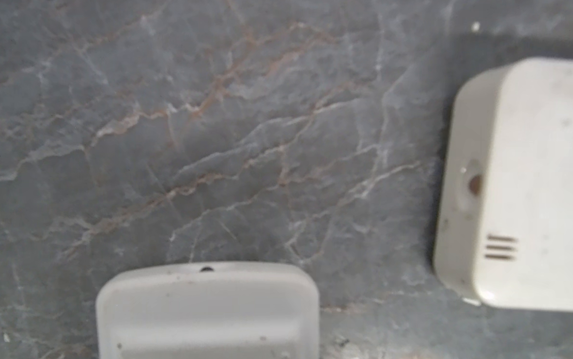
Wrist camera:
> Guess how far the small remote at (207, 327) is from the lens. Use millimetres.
68 millimetres
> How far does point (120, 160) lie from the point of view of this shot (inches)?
3.3 inches
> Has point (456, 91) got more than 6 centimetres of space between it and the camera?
yes
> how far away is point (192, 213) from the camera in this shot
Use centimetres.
8.7 centimetres
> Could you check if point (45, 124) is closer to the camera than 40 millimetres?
no
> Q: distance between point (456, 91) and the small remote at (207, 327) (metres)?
0.089 metres
